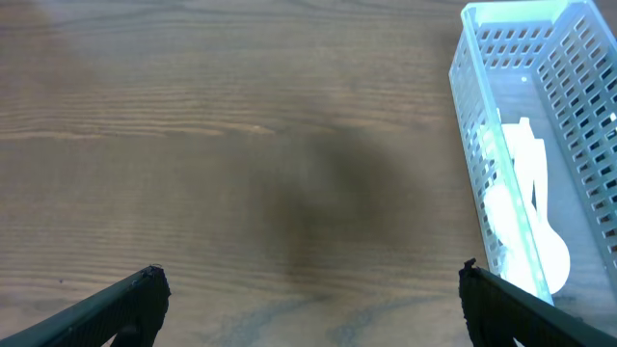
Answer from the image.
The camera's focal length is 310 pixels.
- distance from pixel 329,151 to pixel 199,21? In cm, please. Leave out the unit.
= 30.7
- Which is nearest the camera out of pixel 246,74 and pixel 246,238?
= pixel 246,238
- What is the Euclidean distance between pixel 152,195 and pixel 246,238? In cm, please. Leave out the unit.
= 12.3
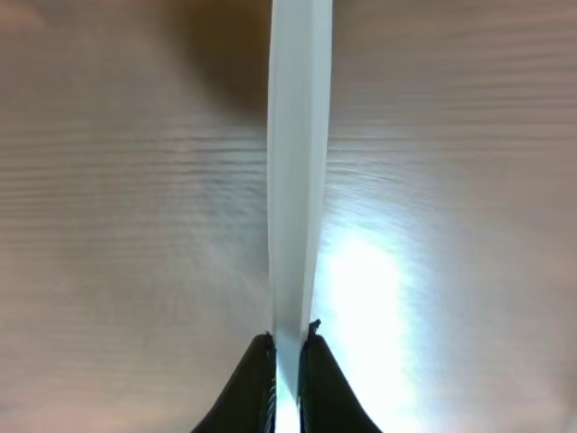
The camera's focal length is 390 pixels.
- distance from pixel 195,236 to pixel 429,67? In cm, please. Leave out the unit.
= 11.0
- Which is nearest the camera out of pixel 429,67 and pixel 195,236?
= pixel 429,67
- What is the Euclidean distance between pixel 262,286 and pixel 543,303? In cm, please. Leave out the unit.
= 12.8
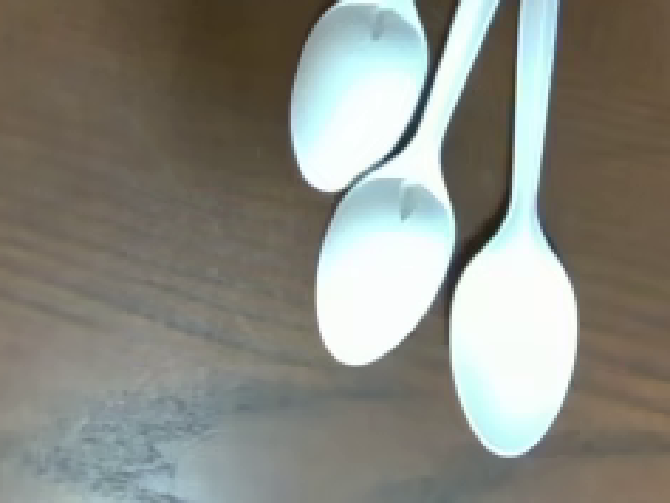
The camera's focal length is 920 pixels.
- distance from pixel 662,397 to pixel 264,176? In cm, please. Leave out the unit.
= 14.0
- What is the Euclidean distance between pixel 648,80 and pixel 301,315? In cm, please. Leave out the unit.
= 12.9
